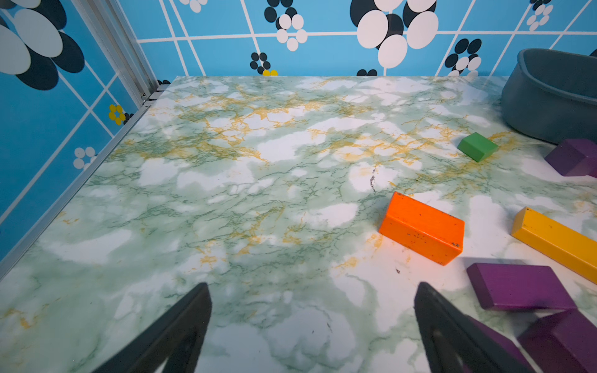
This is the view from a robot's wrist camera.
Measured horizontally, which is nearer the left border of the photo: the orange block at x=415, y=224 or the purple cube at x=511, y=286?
The orange block.

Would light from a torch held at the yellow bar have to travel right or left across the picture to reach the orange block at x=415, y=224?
Left.

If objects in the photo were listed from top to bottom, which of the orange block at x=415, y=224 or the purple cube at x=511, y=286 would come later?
The purple cube.

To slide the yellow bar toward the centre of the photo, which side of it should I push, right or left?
Right.

